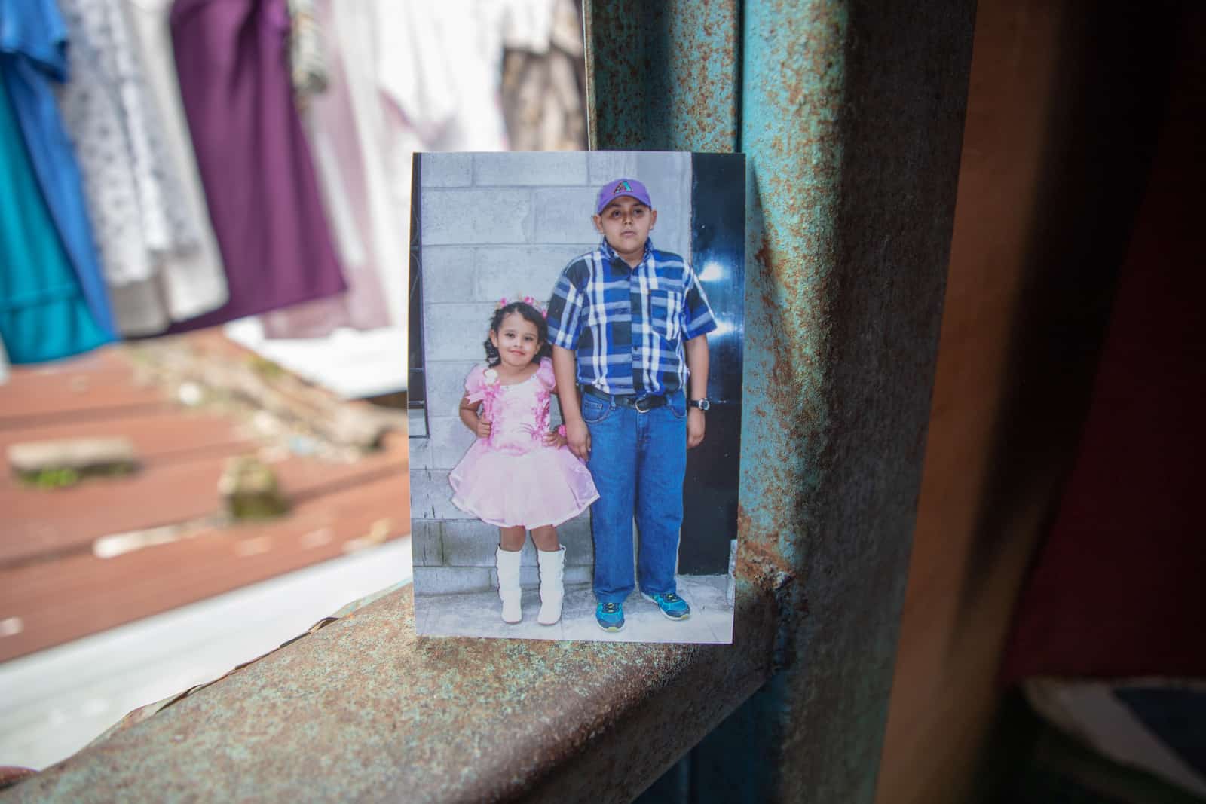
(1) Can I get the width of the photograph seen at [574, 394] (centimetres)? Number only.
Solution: 10.3
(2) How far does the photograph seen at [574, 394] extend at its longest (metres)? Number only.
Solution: 0.150
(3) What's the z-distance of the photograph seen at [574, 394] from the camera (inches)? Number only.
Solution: 9.3
